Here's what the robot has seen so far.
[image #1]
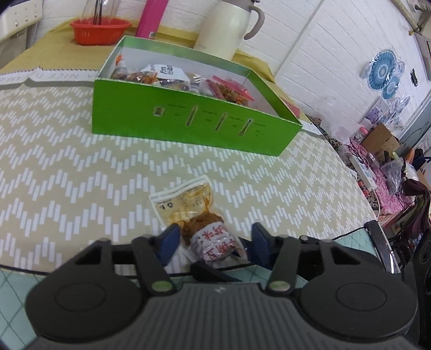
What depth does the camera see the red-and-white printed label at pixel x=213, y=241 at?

From where the picture was taken, the red-and-white printed label at pixel x=213, y=241 is about 14.3 cm away.

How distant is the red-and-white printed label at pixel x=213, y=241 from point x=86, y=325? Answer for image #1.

The red-and-white printed label at pixel x=213, y=241 lies at a distance from point x=86, y=325 of about 11.3 cm.

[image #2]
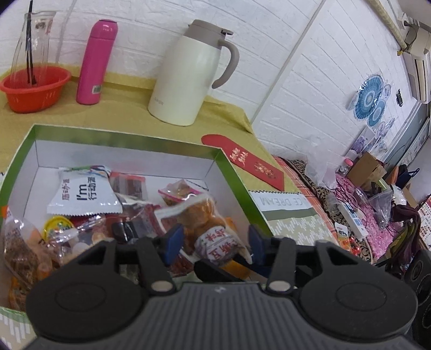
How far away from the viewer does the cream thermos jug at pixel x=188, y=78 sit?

The z-distance from the camera to the cream thermos jug at pixel x=188, y=78 is 40.1 cm.

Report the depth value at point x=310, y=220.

The distance between the lens and point x=310, y=220 is 40.7 cm.

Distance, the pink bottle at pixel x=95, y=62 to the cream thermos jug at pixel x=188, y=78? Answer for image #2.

The vector from the pink bottle at pixel x=95, y=62 to the cream thermos jug at pixel x=188, y=78 has a length of 21.6 cm.

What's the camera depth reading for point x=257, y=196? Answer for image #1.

The depth of point x=257, y=196 is 23.8 cm.

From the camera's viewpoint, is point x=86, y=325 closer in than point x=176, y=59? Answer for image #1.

yes

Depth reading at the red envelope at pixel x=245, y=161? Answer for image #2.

The estimated depth of the red envelope at pixel x=245, y=161 from the camera is 47.3 cm.

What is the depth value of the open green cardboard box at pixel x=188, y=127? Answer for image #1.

The open green cardboard box at pixel x=188, y=127 sits 22.5 cm from the camera.

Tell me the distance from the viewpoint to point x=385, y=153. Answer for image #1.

The scene depth at point x=385, y=153 is 108.5 cm.

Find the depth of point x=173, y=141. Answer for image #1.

Seen from the camera, point x=173, y=141 lies at a depth of 23.6 cm.

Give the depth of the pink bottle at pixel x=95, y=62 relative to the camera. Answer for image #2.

The pink bottle at pixel x=95, y=62 sits 30.9 cm from the camera.

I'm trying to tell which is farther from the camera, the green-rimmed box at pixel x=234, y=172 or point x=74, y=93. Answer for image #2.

Between point x=74, y=93 and the green-rimmed box at pixel x=234, y=172, the one that lies farther from the camera is point x=74, y=93.

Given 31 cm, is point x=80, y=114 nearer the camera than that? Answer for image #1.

yes

